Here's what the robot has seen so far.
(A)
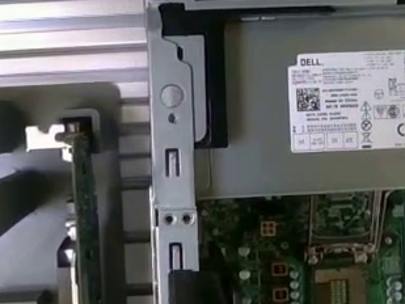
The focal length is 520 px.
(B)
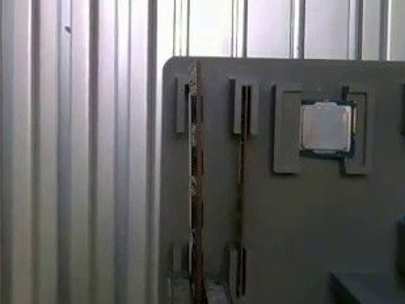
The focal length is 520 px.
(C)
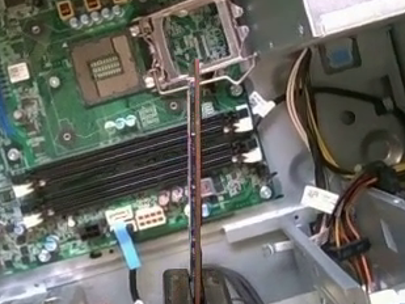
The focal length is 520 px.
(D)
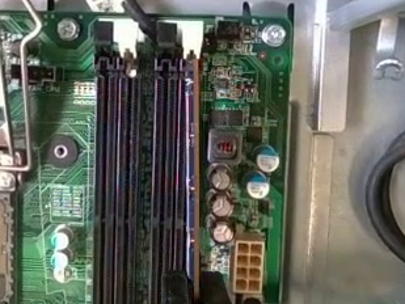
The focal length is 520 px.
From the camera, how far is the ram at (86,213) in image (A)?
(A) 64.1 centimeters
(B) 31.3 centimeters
(B) 31.3 centimeters
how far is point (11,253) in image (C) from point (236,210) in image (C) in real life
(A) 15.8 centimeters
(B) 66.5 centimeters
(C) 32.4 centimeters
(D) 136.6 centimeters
(A) 15.8 centimeters
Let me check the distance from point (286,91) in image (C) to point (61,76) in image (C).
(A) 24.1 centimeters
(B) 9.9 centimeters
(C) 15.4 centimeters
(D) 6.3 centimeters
(C) 15.4 centimeters
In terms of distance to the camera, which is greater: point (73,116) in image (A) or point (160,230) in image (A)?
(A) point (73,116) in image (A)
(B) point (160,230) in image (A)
(A) point (73,116) in image (A)
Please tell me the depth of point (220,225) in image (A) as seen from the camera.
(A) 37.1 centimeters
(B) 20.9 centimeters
(A) 37.1 centimeters
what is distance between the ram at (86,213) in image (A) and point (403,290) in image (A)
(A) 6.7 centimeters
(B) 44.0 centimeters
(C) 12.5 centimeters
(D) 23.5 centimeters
(D) 23.5 centimeters
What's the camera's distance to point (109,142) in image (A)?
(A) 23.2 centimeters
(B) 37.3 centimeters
(B) 37.3 centimeters
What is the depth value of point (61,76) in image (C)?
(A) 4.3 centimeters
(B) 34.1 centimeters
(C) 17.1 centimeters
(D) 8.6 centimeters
(B) 34.1 centimeters
